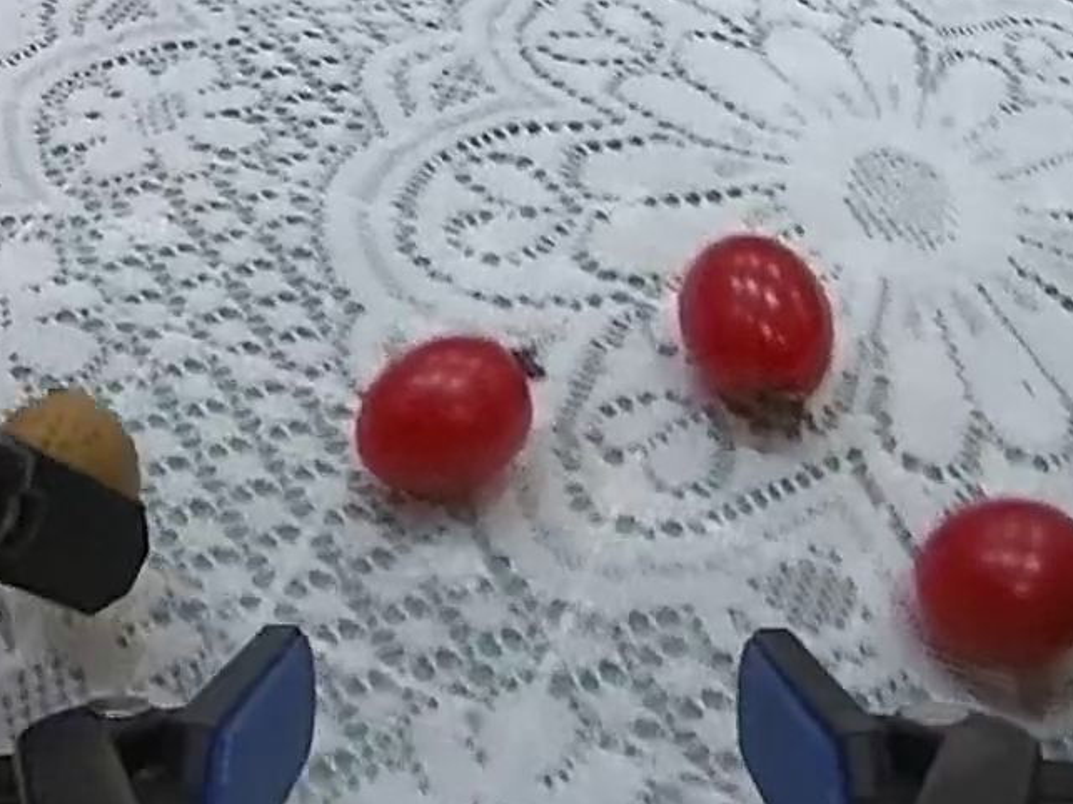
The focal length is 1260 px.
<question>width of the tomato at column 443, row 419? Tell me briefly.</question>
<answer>30 millimetres, roughly.</answer>
